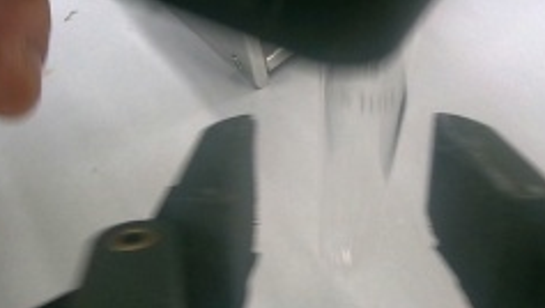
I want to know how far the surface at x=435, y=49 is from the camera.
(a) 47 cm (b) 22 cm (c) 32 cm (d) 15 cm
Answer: (b)
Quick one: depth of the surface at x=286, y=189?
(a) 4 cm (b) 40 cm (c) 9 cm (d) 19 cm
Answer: (d)
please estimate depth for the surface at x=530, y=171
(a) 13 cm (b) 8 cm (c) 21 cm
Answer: (b)
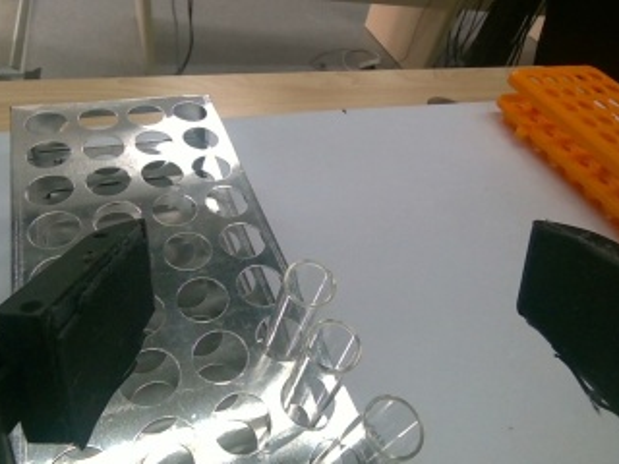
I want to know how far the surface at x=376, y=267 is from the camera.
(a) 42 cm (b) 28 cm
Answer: (b)
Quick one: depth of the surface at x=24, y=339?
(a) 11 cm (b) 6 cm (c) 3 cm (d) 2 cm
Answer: (b)
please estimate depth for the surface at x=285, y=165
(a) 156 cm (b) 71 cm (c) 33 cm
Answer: (c)
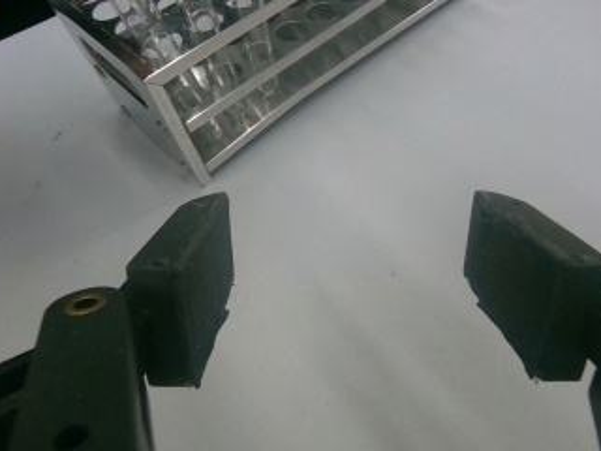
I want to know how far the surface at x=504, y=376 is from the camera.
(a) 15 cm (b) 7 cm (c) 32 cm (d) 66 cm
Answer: (a)
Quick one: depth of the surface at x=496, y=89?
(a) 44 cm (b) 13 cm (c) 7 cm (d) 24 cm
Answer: (d)
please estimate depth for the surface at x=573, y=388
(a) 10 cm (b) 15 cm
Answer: (b)
